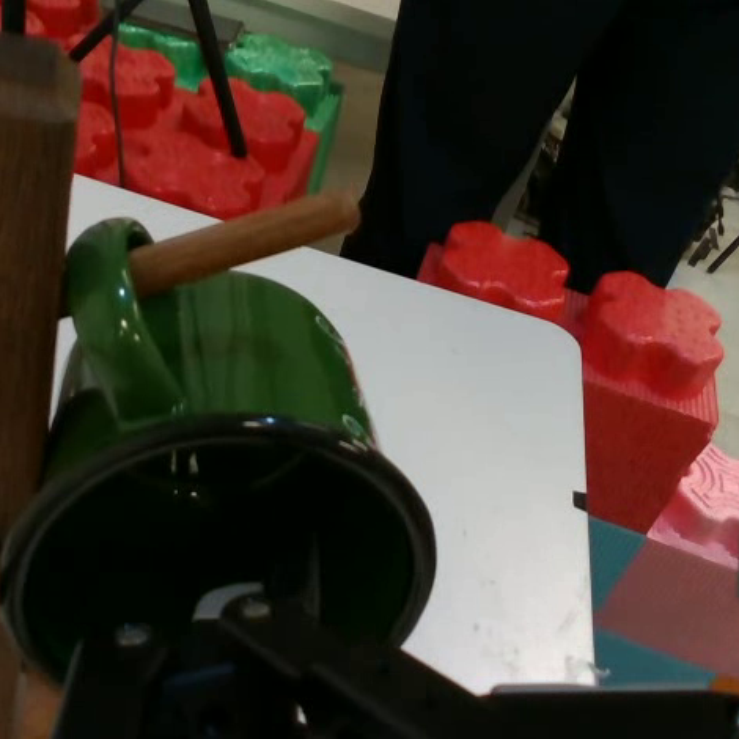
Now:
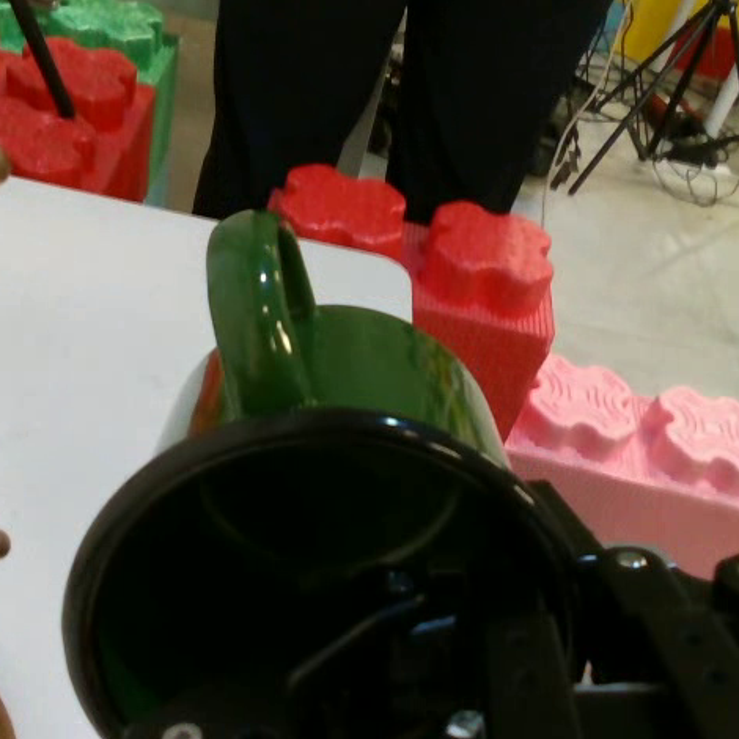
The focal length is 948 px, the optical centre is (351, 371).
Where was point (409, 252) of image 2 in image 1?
[569, 319]
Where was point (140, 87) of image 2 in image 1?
[306, 132]
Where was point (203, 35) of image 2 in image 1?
[367, 85]
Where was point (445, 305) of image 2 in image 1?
[604, 378]
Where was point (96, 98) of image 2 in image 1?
[267, 140]
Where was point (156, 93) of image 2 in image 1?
[318, 140]
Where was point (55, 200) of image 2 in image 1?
hidden
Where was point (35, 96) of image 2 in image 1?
[209, 134]
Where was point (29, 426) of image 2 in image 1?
hidden
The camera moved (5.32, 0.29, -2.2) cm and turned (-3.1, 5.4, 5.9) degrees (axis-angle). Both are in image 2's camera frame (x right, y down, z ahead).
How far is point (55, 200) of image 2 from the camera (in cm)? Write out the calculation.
In image 1: hidden, so can't triangulate
Depth: about 73.7 cm
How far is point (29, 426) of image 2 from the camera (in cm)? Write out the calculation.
In image 1: hidden, so can't triangulate
Depth: about 56.1 cm
